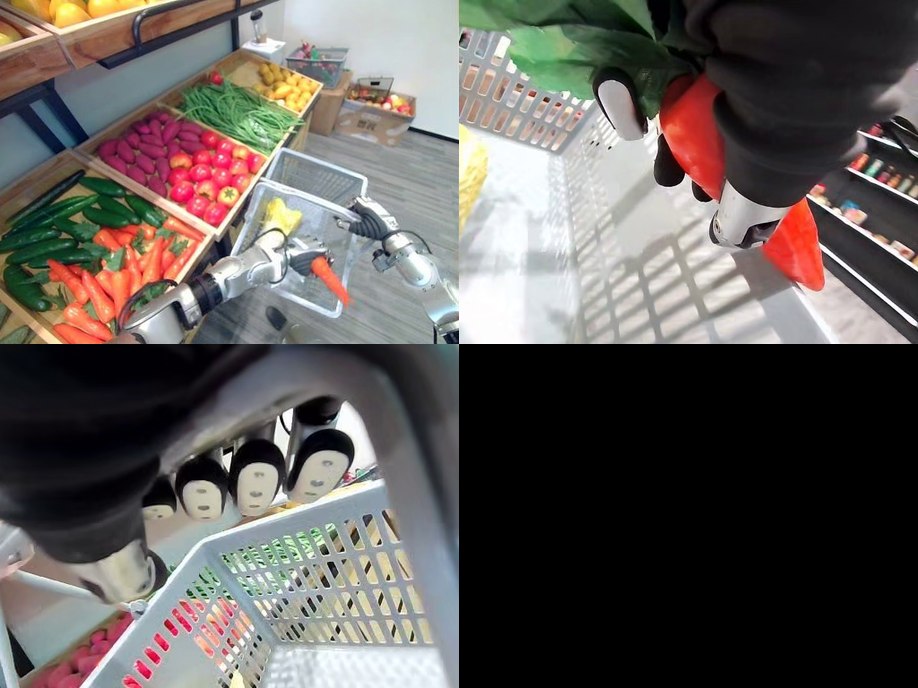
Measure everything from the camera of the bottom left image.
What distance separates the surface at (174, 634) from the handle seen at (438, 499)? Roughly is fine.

269 millimeters.

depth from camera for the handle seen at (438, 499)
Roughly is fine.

47 millimeters.

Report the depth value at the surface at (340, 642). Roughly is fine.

309 millimeters.

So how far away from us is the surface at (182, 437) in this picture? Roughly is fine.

62 millimeters.

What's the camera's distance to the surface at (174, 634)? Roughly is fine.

268 millimeters.

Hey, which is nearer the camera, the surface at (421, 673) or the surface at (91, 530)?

The surface at (91, 530).

